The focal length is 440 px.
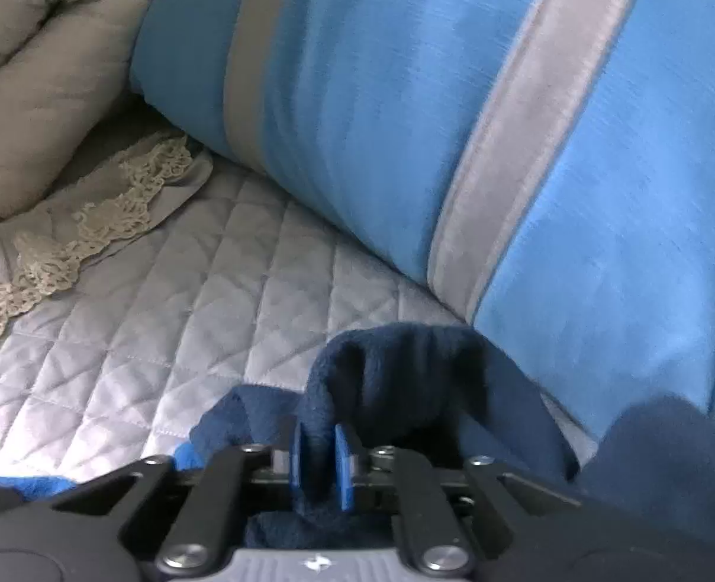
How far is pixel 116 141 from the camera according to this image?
1.305ft

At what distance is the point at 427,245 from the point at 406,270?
0.035 metres

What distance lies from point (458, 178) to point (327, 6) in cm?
12.7

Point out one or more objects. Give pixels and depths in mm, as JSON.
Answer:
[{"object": "blue striped cushion", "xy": [494, 100], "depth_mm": 185}]

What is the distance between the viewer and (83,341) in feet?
0.768

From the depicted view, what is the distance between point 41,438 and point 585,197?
0.298m

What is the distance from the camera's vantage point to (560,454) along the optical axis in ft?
0.561

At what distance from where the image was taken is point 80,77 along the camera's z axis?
31.4cm

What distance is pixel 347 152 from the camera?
0.254 metres

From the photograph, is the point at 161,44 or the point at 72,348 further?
the point at 161,44

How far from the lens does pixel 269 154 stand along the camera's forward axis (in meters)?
0.309

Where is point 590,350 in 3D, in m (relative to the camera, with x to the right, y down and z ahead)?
(0.119, 0.028, 0.200)

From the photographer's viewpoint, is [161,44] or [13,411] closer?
[13,411]

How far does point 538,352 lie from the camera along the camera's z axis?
228 millimetres

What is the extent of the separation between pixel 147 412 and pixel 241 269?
0.118m

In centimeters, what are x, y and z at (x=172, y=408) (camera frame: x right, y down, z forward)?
(-9.6, 6.1, 20.9)

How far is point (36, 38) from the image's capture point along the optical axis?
0.276 m

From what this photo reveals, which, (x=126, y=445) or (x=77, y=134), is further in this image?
(x=77, y=134)
